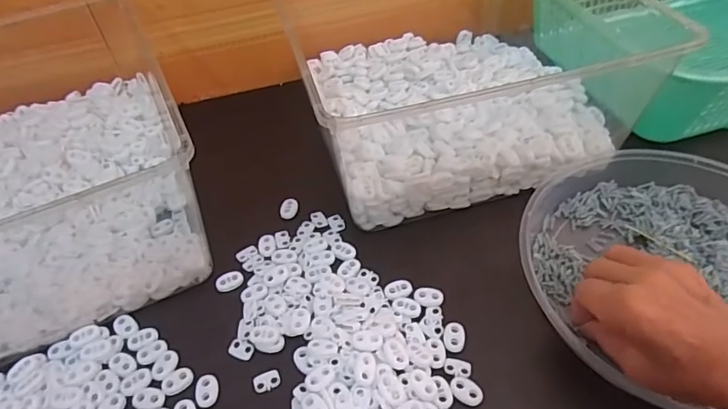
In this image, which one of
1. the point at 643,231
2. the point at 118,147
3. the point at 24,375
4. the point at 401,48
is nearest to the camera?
the point at 24,375

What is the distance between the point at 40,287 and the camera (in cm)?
38.7

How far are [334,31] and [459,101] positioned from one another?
237 mm

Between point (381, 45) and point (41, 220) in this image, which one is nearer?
point (41, 220)

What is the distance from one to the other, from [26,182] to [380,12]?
0.448 metres

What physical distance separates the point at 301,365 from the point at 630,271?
230mm

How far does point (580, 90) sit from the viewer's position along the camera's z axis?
0.484 m

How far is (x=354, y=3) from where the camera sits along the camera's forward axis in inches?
24.39

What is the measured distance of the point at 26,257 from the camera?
40.7 centimetres

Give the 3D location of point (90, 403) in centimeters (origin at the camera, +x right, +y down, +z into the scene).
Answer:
(-19.2, 14.0, 33.6)

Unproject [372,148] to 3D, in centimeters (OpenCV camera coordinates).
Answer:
(0.8, -5.1, 44.1)

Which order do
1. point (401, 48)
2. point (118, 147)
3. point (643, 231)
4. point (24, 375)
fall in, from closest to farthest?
point (24, 375) → point (643, 231) → point (118, 147) → point (401, 48)

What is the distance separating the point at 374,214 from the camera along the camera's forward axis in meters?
0.422

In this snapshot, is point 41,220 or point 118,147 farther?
point 118,147

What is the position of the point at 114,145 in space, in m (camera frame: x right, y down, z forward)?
(-0.243, -0.058, 0.471)

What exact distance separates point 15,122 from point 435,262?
41.8 centimetres

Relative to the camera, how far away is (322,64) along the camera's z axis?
569 millimetres

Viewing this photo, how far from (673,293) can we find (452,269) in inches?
6.23

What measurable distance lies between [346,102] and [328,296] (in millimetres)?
212

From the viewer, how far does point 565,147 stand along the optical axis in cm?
43.4

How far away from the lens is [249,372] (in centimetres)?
35.3

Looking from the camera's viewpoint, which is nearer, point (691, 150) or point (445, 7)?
point (691, 150)

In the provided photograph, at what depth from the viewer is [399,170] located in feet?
1.373
